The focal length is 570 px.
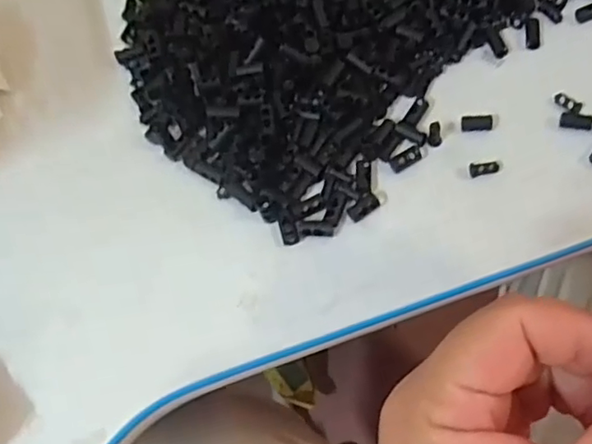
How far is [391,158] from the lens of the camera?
33.0cm

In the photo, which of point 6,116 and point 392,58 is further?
point 6,116

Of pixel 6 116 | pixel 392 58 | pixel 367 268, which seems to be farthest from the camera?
pixel 6 116

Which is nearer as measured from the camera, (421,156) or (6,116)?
(421,156)

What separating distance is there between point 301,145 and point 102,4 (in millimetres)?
179

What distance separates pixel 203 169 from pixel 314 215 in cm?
7.1

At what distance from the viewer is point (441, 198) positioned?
1.040 ft

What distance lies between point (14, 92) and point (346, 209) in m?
0.22

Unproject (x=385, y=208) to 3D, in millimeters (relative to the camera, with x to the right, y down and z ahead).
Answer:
(51, -7, 320)

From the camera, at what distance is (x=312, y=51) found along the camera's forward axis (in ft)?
1.16

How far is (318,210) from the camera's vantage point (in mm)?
321

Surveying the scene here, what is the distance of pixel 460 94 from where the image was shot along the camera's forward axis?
1.126 feet

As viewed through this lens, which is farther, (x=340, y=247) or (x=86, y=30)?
(x=86, y=30)

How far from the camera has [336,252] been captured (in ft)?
1.03

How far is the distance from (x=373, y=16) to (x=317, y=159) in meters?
0.10

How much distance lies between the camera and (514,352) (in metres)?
0.14

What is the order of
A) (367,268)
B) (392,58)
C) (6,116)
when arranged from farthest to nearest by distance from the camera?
(6,116) → (392,58) → (367,268)

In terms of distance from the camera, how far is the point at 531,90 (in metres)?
0.34

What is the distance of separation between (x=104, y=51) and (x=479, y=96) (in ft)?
0.78

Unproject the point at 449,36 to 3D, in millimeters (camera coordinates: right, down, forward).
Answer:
(93, -110, 349)

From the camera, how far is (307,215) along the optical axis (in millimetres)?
321

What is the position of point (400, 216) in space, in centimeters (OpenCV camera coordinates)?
(5.9, -0.3, 31.7)

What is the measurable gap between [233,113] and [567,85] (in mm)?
196
